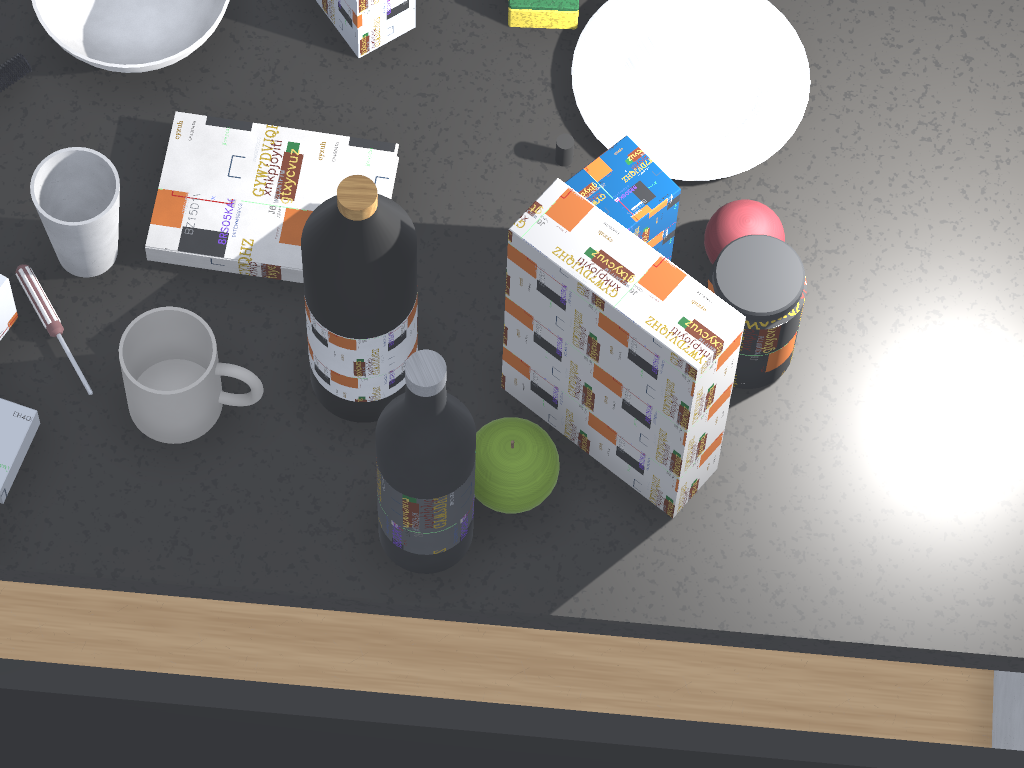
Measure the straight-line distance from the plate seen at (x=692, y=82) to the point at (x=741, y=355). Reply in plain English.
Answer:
0.30 m
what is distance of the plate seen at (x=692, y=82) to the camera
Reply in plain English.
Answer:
It's about 2.91 m away.
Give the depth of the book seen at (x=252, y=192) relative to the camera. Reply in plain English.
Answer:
Looks like 2.84 m.
